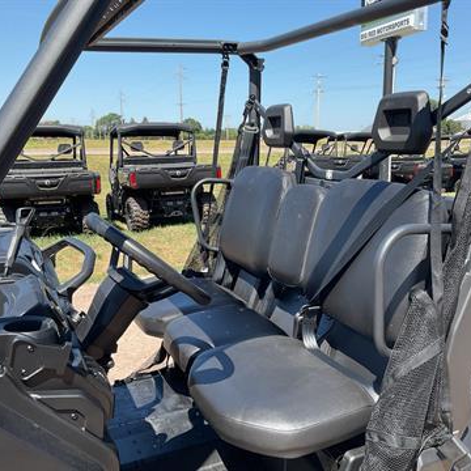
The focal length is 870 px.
range to the black seat belt near (351, 257) = 251 centimeters
deeper of the seat belt buckle near (305, 319) and the seat bottom cushion near (278, 397) = the seat belt buckle
the cup holder near (24, 326) size along longest axis = 9 centimeters
